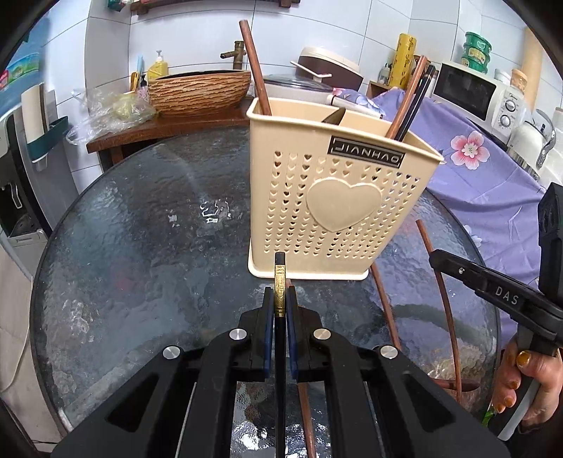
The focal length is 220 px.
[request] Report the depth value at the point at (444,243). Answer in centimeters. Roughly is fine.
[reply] About 30 centimeters.
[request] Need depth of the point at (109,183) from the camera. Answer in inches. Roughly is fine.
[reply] It's 12 inches away.
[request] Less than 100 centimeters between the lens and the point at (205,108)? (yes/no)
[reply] Yes
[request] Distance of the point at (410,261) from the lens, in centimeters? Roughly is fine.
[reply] Estimated at 26 centimeters.
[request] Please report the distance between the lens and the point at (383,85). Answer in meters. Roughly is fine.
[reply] 0.86 meters, roughly.
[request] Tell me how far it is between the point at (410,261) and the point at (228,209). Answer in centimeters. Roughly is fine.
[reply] Looks like 26 centimeters.
